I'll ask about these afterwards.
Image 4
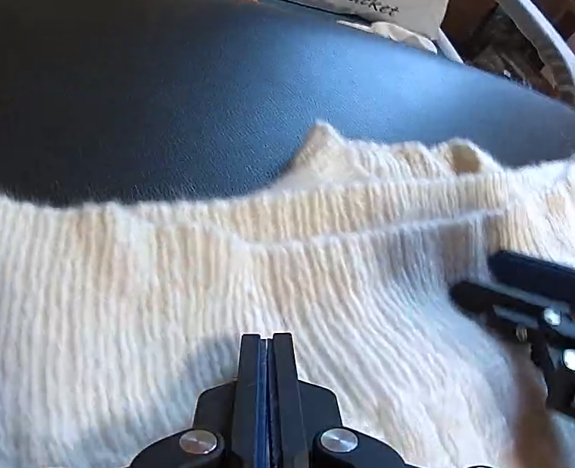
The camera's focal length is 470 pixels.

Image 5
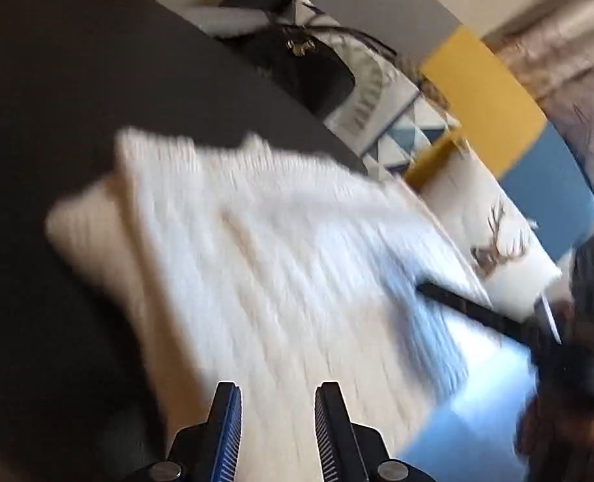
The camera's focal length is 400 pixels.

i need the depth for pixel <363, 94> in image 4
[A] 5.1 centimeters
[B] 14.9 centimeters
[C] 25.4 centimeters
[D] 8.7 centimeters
[C]
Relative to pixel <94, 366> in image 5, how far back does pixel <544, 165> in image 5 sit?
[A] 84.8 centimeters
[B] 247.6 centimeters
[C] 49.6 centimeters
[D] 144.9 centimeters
[A]
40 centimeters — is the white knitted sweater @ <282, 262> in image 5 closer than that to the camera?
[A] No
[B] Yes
[B]
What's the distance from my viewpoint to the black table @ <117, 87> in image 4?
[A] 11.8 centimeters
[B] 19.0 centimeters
[B]
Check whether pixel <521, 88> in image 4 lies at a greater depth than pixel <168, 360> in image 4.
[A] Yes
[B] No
[A]
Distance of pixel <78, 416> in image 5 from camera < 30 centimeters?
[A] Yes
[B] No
[A]
